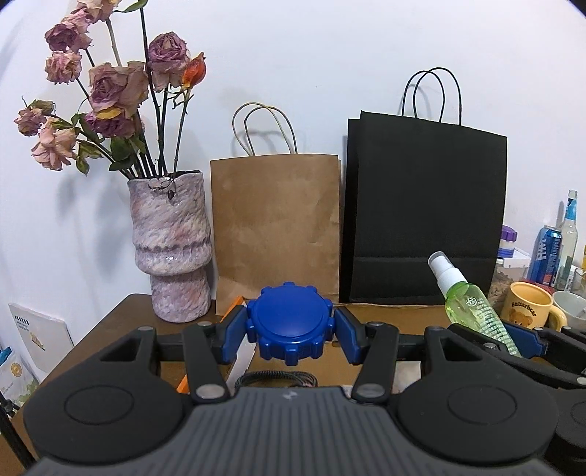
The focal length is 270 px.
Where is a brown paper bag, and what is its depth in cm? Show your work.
Location: (275, 227)
Edges: (212, 209), (338, 204)
Size in pixels = √((338 - 212)² + (209 - 204)²) = 126 px
Actual size ≈ 20.4 cm
Depth = focal length · actual size / size in pixels = 270 · 20.4 / 126 = 43.7 cm
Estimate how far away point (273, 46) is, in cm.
38.3
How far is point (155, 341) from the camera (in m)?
0.087
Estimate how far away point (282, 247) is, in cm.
41.5
